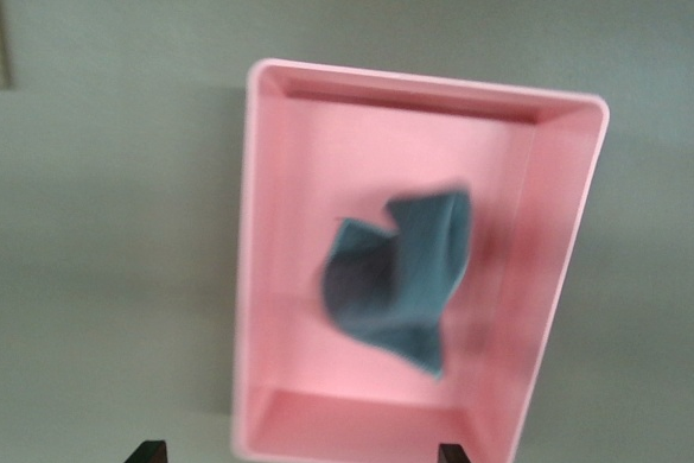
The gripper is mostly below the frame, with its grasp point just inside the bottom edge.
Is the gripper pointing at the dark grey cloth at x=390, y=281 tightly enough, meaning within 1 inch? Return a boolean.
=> false
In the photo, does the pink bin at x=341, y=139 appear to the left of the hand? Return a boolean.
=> false
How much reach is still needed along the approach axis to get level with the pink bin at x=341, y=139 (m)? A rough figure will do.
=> About 0.27 meters along the axis.
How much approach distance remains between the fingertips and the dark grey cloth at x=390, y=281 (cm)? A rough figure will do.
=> Approximately 22 centimeters.
